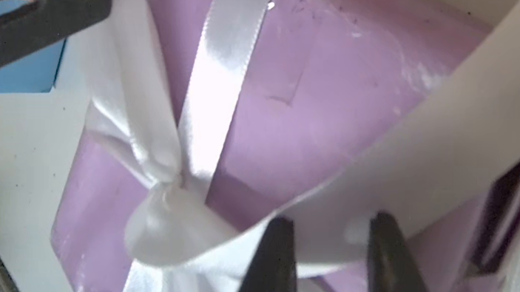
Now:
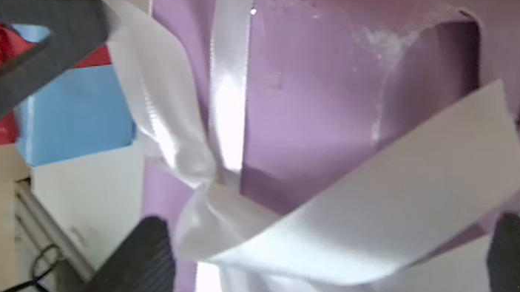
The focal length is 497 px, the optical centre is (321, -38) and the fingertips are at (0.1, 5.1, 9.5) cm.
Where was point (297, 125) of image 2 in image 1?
[300, 148]
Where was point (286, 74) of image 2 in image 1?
[300, 89]
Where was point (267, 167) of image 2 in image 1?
[250, 183]
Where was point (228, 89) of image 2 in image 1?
[215, 83]
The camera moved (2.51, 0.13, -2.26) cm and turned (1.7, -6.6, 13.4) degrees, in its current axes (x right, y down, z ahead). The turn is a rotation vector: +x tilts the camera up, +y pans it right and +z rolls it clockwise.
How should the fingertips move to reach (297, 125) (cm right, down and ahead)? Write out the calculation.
Match in image 1: (300, 148)
Lens distortion: small
Without the rotation = (300, 148) rotated by (-1.7, 6.6, -13.4) degrees = (403, 159)
Parallax in x = 403 - 297 = 106 px
Pixels from centre = 403 - 321 = 82 px
Depth = (focal length × move right - pixels from centre × move ahead) / parallax = (497 × 2.51 - 82 × (-2.26)) / 106 = (1247.47 - (-185.32)) / 106 = 1432.79 / 106 = 13.5 cm
Right of the camera ≈ -0.7 cm
Down from the camera ≈ 4.2 cm
From the fingertips = (right, down, depth) - fingertips = (-0.7, 4.2, 13.5) - (0.1, 5.1, 9.5) = (-0.8, -0.9, 4.0) cm
Between the fingers? no
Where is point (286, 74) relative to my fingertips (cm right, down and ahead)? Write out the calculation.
Match in image 1: (300, 89)
Lens distortion: small
Without the rotation = (300, 89) rotated by (-1.7, 6.6, -13.4) degrees = (389, 100)
Parallax in x = 389 - 286 = 103 px
Pixels from centre = 389 - 321 = 68 px
Depth = (focal length × move right - pixels from centre × move ahead) / parallax = (497 × 2.51 - 68 × (-2.26)) / 103 = (1247.47 - (-153.68)) / 103 = 1401.15 / 103 = 13.6 cm
Right of the camera ≈ -1.0 cm
Down from the camera ≈ 2.9 cm
From the fingertips = (right, down, depth) - fingertips = (-1.0, 2.9, 13.6) - (0.1, 5.1, 9.5) = (-1.1, -2.2, 4.1) cm
Between the fingers? no
